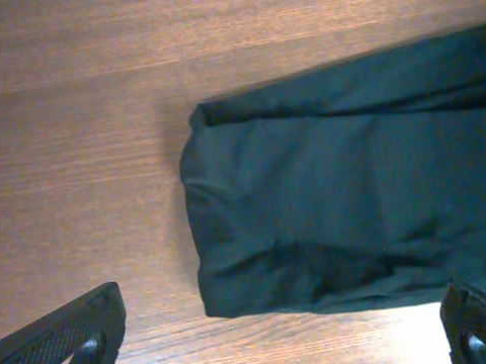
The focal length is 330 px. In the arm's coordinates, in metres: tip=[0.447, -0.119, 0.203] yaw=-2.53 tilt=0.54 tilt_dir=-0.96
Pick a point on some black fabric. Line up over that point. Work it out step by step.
Black fabric: pixel (378, 172)
Going straight down, the gripper lands at: (285, 239)
Gap right in the picture ≈ 0.082 m
Gap up in the picture ≈ 0.059 m
Picture right, in the arm's axes = (cos(yaw), sin(yaw)) = (cos(-2.53), sin(-2.53)) = (-0.819, -0.574)
Picture up, in the arm's axes = (-sin(yaw), cos(yaw)) = (0.574, -0.819)
Move = gap right × picture right + gap up × picture up = 0.082 × (-0.819, -0.574) + 0.059 × (0.574, -0.819) = (-0.033, -0.095) m
New position = tip + move = (0.447, -0.119) + (-0.033, -0.095) = (0.414, -0.214) m
Distance to move = √((-0.033)² + (-0.095)²) = 0.101 m
Lined up to begin with (within 0.02 m)? 0.101 ≥ 0.02, so no
